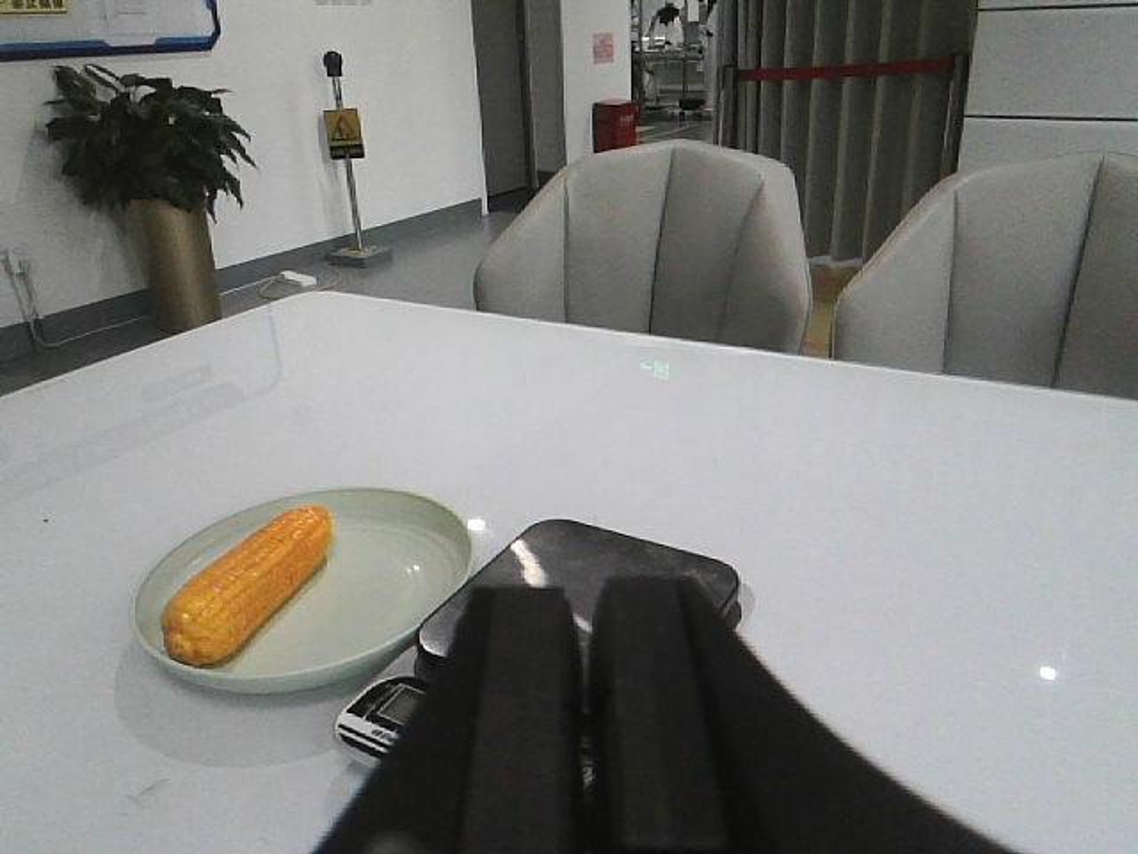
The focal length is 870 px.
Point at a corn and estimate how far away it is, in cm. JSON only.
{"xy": [210, 618], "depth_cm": 47.0}
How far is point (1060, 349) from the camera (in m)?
1.05
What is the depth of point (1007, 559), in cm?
55.7
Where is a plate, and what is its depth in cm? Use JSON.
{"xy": [400, 547], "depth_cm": 58.0}
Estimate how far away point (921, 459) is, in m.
0.68
